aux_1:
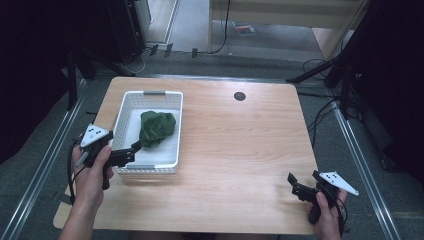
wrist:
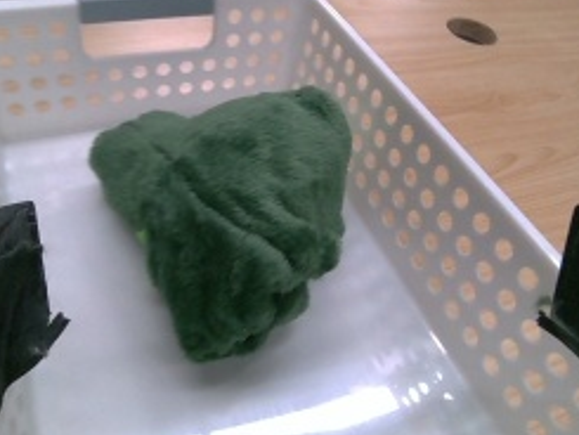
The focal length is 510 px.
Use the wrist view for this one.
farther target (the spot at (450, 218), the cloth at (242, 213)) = The spot at (450, 218).
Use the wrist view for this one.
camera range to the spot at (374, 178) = 290 mm.
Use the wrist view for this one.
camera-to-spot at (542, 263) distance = 206 mm.
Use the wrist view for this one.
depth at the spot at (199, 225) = 195 mm.
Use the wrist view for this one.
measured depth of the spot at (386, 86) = 268 mm.
